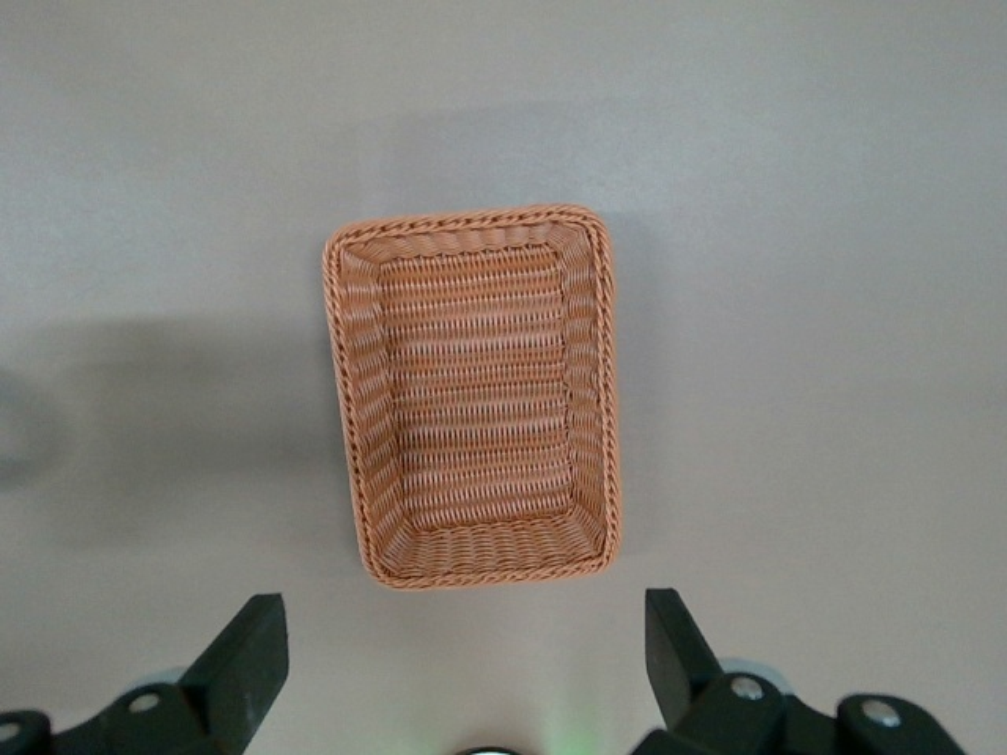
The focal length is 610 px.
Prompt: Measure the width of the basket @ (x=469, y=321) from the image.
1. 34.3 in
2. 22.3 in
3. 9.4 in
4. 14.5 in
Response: 3.

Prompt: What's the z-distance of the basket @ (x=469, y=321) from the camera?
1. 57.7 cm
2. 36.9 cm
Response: 1.

